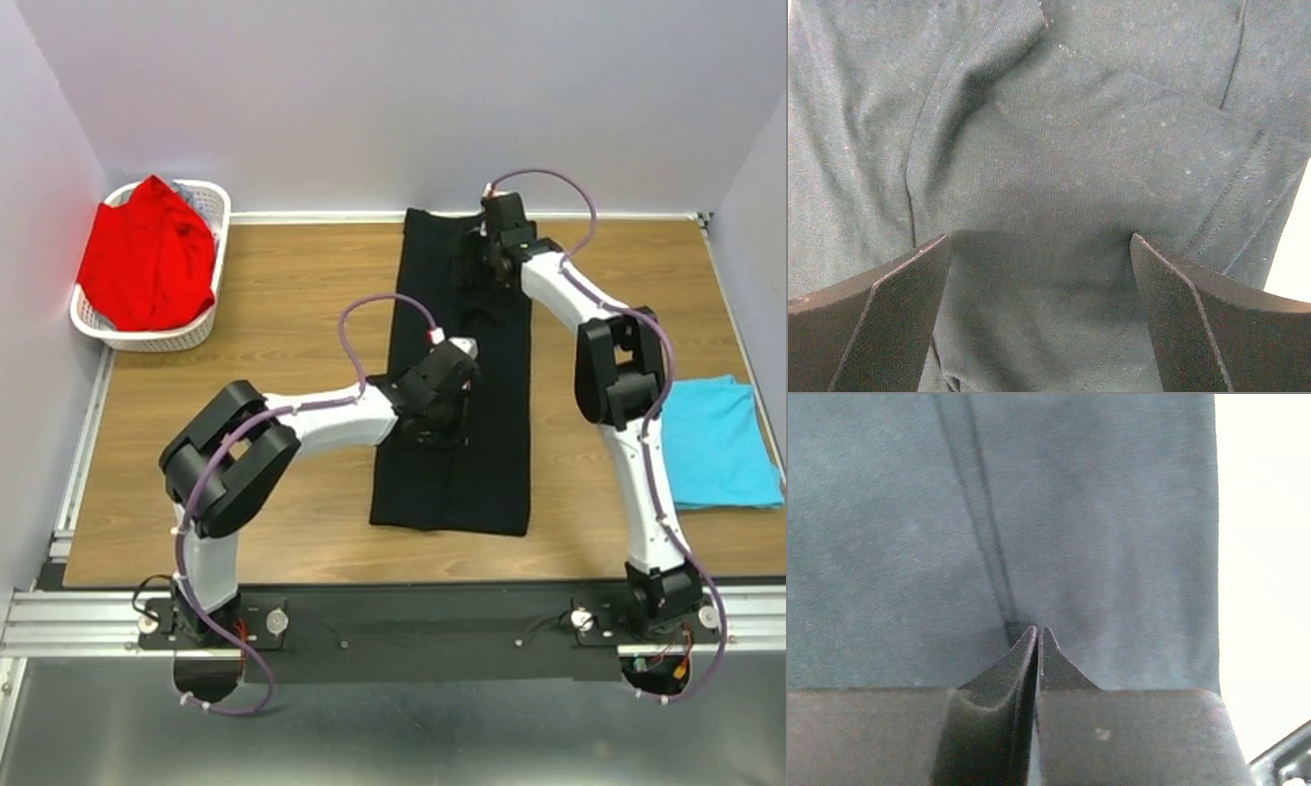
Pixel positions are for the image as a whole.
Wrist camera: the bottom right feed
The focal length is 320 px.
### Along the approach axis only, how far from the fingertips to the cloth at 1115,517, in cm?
5.1

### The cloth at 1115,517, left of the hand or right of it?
right

